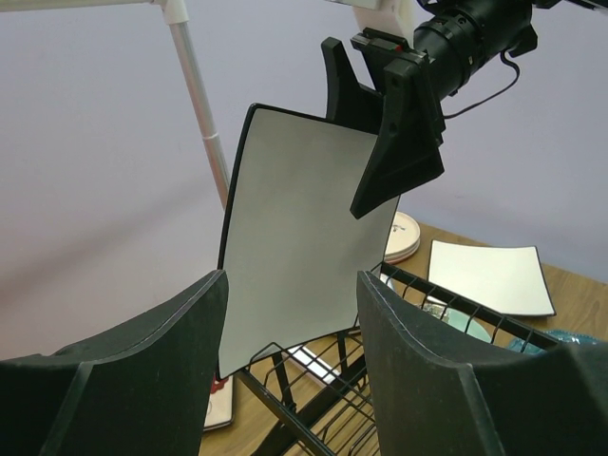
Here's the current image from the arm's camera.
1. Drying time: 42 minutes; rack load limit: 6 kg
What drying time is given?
42 minutes
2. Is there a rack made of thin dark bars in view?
Yes, a dark rack with thin bars stands on the table.
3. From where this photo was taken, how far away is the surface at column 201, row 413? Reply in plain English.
Approximately 11.3 centimeters.
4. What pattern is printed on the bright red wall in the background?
The wall in the background is not red but a plain pale greyish colour, and it has no printed pattern.
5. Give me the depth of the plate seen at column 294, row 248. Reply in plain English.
About 33.0 centimeters.
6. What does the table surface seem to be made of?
The table surface seems to be made of wood.
